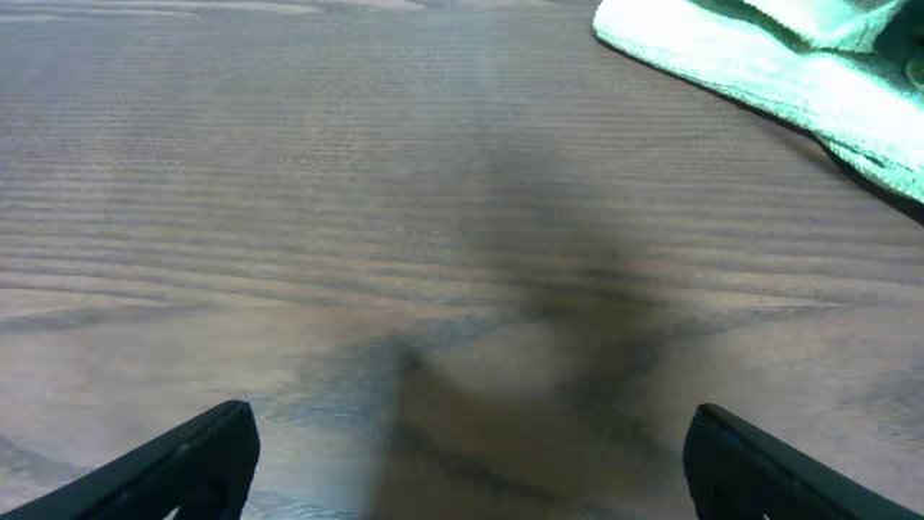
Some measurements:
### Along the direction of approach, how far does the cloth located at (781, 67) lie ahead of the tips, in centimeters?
17.5 centimeters

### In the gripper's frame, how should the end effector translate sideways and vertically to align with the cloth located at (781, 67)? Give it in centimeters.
right: 15.5 centimeters and up: 5.8 centimeters

